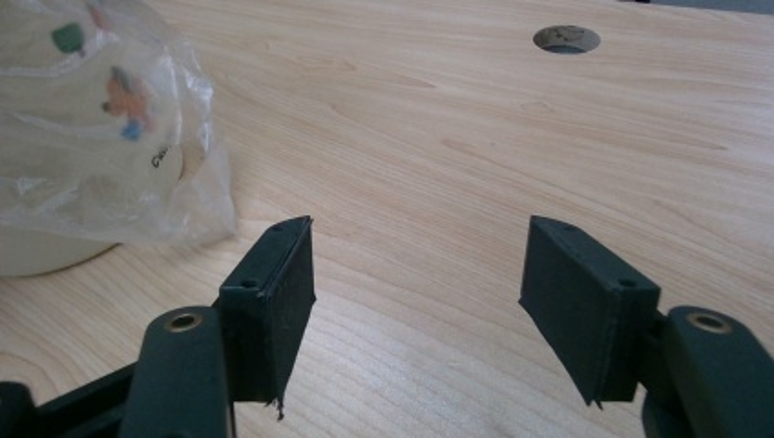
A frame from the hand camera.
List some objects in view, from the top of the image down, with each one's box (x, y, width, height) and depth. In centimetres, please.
1. clear plastic bag: [0, 0, 235, 243], 19.2 cm
2. beige round object: [0, 2, 183, 274], 18.3 cm

